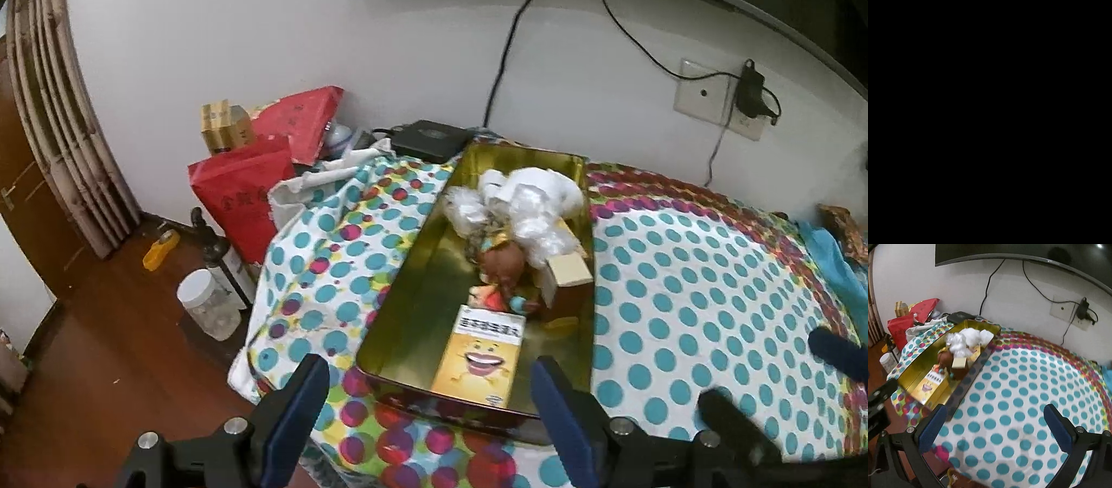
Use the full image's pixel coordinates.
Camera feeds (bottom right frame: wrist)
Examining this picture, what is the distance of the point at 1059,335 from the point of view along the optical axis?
408 mm

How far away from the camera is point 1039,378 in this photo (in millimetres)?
302

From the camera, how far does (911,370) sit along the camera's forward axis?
25.2cm

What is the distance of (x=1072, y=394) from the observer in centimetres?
26.1

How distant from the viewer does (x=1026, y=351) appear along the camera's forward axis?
38.1 cm

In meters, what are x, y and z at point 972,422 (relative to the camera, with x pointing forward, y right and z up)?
(0.214, -0.037, -0.114)

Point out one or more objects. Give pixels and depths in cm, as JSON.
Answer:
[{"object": "wall socket", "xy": [1069, 314], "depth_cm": 33.0}]

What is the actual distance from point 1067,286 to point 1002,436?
1.636ft

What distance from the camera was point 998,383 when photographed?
28.7cm

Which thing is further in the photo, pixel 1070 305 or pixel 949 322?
pixel 949 322

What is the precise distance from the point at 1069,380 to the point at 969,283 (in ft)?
1.87

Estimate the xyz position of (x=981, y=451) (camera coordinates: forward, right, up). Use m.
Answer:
(0.173, -0.019, -0.158)

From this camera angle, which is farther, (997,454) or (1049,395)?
(1049,395)

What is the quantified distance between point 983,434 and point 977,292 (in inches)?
21.22

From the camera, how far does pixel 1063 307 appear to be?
32.5 cm

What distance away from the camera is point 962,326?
1.383 ft

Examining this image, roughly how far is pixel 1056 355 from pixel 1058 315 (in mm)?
162

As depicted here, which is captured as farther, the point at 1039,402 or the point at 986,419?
the point at 1039,402
